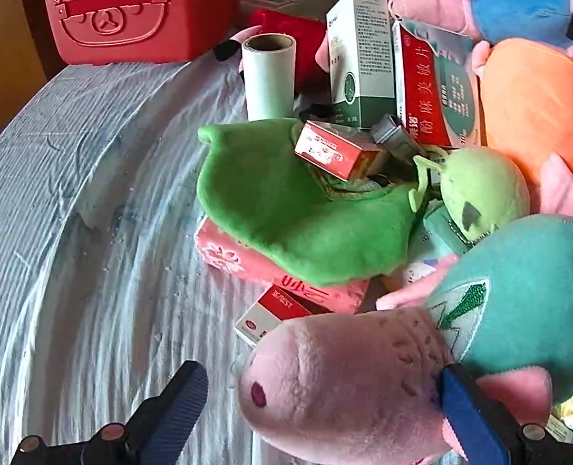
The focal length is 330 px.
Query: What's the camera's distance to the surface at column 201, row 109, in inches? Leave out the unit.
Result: 13.4
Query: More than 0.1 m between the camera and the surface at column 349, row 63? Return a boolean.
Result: true
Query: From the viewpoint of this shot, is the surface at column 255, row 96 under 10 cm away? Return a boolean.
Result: false
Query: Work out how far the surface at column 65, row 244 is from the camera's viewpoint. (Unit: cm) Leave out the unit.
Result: 22.8
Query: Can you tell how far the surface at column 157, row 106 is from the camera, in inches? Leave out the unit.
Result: 13.0
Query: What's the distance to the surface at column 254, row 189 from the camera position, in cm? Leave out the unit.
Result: 18.4
